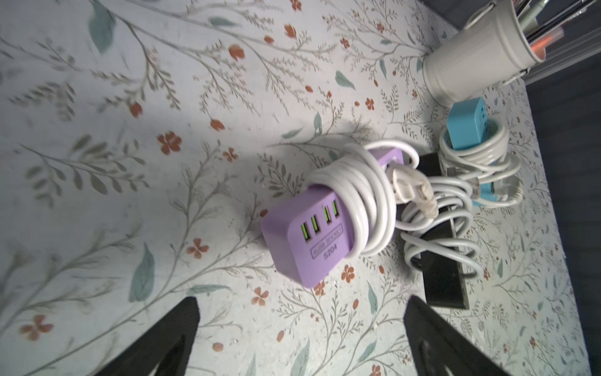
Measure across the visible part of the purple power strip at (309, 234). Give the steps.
True size: about 5.5 cm
Opposite edges: (289, 199), (329, 270)
Apparent size = sqrt((329 - 289)^2 + (270 - 199)^2) = 81 px
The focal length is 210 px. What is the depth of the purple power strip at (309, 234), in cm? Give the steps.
Distance from the camera = focal length * true size / apparent size = 210 * 5.5 / 81 = 14.3 cm
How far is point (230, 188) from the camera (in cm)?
17.7
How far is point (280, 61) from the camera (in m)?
0.222
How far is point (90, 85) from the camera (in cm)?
14.6
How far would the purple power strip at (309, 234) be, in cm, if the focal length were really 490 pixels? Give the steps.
Distance from the camera = focal length * true size / apparent size = 490 * 5.5 / 81 = 33.3 cm
